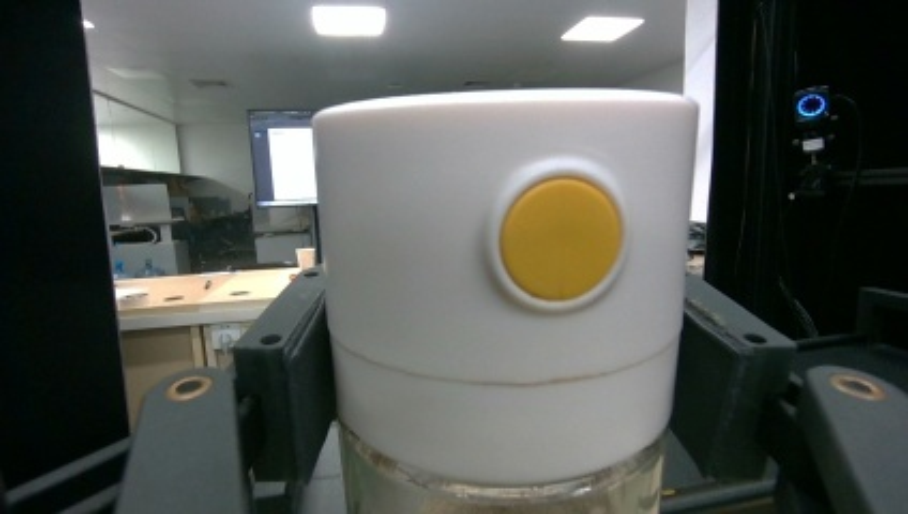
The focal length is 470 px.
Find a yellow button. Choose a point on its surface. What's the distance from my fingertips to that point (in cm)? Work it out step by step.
Where the fingertips would meet: at (493, 288), depth: about 11.4 cm
Yellow button: at (560, 240), depth: about 5.3 cm
Ahead = object depth - fingertip depth = 5.3 - 11.4 = -6.1 cm
Right of the fingertips: about 0.3 cm
Down from the fingertips: about -0.9 cm
Straight-line distance = sqrt(ahead^2 + right^2 + down^2) = sqrt((-6.1)^2 + 0.3^2 + (-0.9)^2) = 6.2 cm
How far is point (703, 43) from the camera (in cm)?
203.4
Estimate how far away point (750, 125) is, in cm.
111.5
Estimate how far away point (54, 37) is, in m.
1.03
